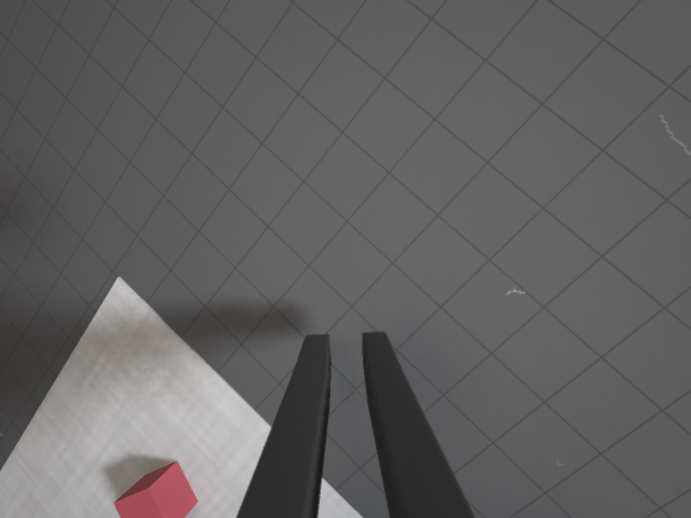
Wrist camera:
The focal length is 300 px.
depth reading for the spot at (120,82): 14.4 cm
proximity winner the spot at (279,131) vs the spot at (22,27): the spot at (279,131)
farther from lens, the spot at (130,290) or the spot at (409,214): the spot at (130,290)
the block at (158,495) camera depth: 13.8 cm
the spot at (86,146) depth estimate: 15.1 cm
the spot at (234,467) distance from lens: 14.5 cm
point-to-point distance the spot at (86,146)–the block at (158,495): 17.3 cm
